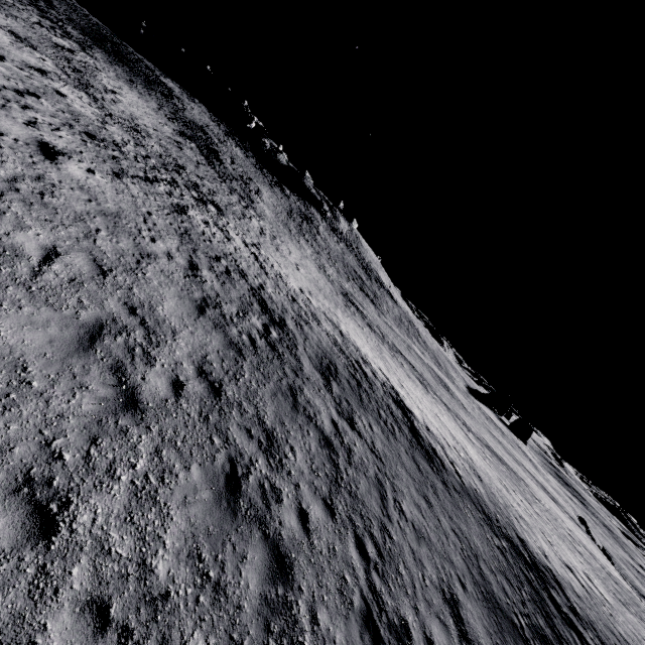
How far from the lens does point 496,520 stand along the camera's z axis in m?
15.6

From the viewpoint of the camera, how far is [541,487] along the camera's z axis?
40.5 metres

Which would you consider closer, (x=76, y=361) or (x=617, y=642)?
(x=76, y=361)

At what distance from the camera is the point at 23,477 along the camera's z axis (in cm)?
427

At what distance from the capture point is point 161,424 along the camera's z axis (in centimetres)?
628

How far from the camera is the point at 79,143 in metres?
12.8

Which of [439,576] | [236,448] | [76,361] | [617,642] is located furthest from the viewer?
[617,642]

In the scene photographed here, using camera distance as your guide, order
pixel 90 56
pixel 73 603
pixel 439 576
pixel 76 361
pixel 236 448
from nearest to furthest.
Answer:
pixel 73 603 → pixel 76 361 → pixel 236 448 → pixel 439 576 → pixel 90 56

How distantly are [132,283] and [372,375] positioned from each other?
13944 millimetres

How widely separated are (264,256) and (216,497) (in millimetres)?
18803

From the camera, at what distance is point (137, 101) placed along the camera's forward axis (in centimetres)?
3356

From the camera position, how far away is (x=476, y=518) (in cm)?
1409

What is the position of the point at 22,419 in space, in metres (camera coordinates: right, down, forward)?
(-4.36, 1.41, 4.69)

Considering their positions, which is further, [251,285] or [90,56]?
[90,56]

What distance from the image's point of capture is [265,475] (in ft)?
24.0

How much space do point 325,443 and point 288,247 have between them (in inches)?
1133

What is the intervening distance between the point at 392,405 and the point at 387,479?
6.55 meters

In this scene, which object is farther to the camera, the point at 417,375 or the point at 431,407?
the point at 417,375

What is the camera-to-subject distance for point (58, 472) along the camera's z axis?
4.58 metres

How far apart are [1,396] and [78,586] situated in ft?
9.28

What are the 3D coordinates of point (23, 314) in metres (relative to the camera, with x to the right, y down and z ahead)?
(-5.33, -0.13, 5.75)

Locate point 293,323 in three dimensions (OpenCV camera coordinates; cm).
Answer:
(-140, 2, 1577)

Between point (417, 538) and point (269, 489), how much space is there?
5.72 m
